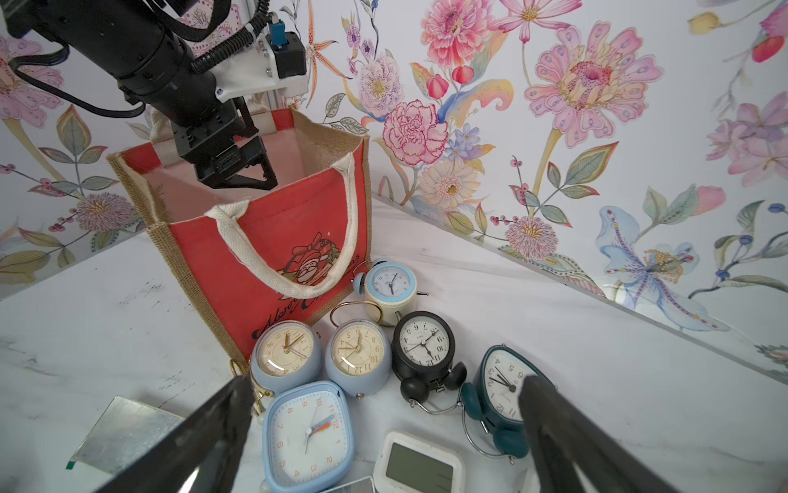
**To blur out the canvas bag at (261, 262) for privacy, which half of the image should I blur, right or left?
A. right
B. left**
B

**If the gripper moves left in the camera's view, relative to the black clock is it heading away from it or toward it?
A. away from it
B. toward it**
A

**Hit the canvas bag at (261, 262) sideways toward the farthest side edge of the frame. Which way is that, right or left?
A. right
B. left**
A

